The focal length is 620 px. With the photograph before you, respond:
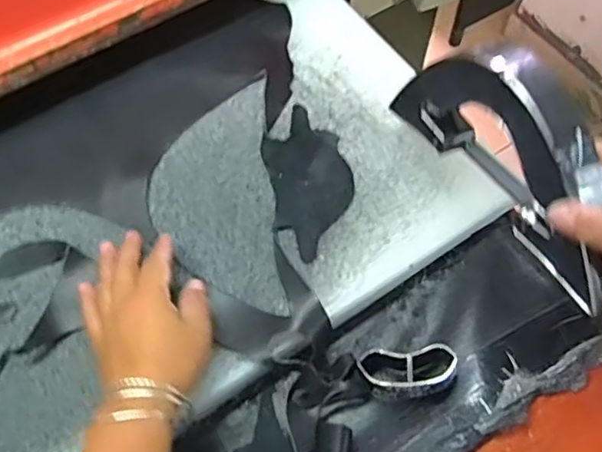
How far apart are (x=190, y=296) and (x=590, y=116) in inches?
72.94

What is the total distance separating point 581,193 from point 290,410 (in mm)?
275

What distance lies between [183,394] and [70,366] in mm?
120

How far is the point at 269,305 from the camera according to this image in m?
0.52

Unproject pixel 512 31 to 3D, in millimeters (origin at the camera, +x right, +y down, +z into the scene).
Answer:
(705, -647, 2029)

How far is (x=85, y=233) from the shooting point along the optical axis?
55.5cm

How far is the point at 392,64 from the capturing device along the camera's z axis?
2.116 feet

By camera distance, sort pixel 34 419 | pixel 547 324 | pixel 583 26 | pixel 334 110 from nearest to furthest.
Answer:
pixel 34 419
pixel 547 324
pixel 334 110
pixel 583 26

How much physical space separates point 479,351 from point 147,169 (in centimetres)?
34.3

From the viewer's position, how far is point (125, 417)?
1.343 feet

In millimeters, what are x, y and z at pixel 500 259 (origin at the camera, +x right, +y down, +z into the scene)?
(188, 32, 572)

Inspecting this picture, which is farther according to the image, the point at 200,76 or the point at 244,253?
the point at 200,76

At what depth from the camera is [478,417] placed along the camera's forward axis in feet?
1.59

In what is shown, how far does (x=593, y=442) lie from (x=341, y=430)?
20.4cm

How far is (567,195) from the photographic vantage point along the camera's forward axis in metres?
0.39

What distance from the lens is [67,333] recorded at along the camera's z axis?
50.1cm

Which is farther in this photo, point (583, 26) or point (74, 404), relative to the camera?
point (583, 26)

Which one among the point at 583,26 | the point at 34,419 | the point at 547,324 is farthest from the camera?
the point at 583,26

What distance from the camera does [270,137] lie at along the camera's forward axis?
59.4 cm

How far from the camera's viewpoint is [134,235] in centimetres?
53.1

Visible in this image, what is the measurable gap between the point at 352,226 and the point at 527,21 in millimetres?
1725

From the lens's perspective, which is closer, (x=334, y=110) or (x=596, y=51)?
(x=334, y=110)

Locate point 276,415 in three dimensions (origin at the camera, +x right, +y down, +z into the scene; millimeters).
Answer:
(-21, 159, 514)
